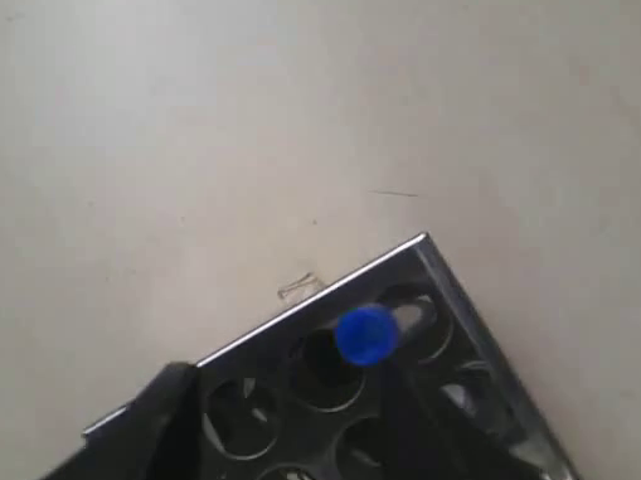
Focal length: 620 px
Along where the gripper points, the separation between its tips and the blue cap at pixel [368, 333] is 1.4 cm.
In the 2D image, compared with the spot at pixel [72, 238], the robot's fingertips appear lower.
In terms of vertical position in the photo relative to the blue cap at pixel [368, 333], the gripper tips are further down.
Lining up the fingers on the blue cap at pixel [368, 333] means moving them 1.6 cm right and 0.8 cm up.
